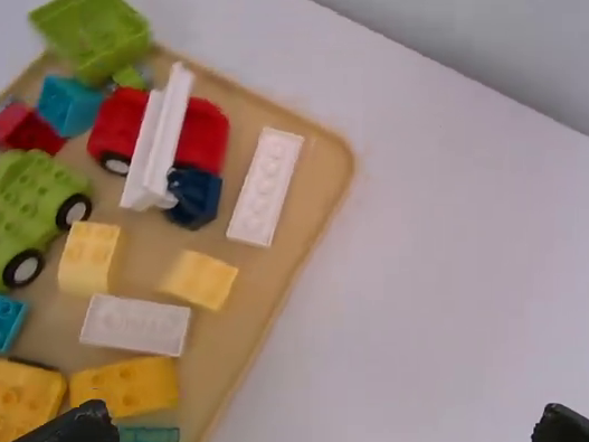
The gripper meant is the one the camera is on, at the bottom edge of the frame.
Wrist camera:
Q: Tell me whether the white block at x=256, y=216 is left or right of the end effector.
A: left
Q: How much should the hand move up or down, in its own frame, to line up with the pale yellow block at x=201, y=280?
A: 6.1 cm down
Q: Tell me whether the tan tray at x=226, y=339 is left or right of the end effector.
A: left
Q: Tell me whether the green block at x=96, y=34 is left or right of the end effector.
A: left
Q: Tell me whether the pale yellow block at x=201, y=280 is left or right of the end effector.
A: left
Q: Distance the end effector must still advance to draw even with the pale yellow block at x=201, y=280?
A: 18.5 cm
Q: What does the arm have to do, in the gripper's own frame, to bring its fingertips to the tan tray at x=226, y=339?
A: 6.5 cm left, 10.1 cm down, 17.4 cm forward
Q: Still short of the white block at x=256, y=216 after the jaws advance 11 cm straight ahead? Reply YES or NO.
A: YES
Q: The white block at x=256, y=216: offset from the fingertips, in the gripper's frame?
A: 4.8 cm left, 3.3 cm down, 23.2 cm forward
